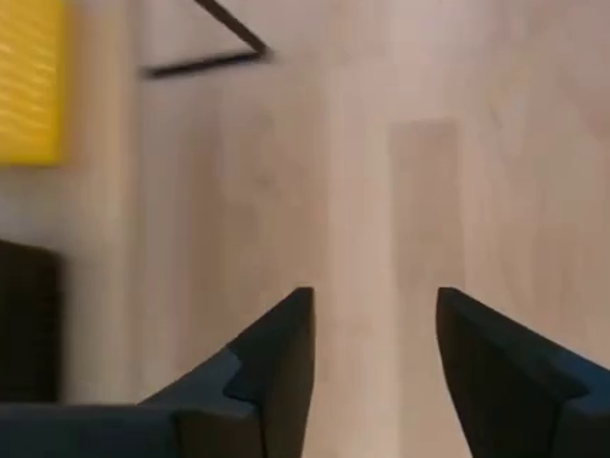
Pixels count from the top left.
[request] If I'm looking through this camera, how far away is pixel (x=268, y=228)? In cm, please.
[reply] 37.0
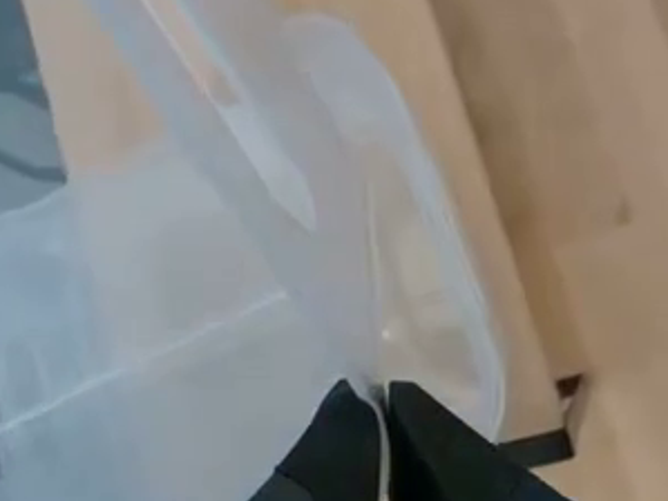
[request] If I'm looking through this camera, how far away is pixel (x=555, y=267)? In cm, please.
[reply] 42.5
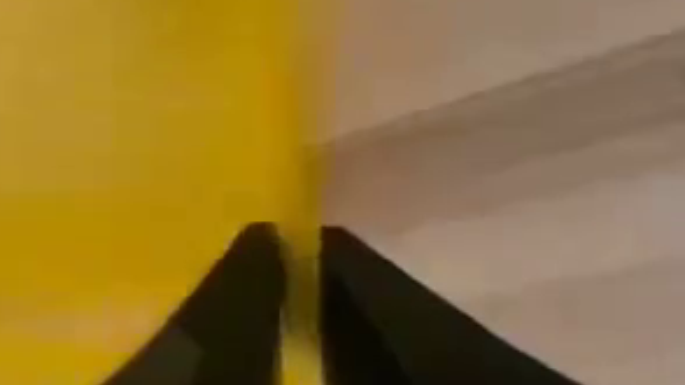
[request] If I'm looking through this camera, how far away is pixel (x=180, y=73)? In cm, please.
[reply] 15.2
